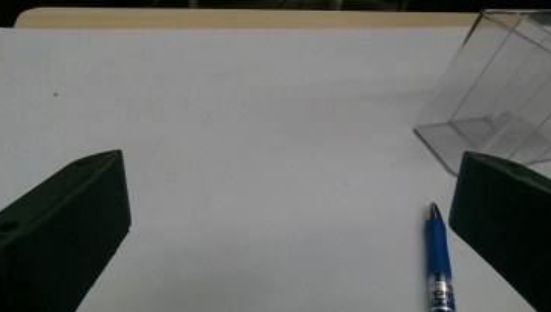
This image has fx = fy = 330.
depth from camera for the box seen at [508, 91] Approximately 208 millimetres.
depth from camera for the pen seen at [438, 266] Approximately 185 millimetres.
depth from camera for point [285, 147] Approximately 248 millimetres.
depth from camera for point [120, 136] Approximately 230 millimetres.
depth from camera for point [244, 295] Approximately 168 millimetres.
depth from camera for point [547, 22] Approximately 248 millimetres.
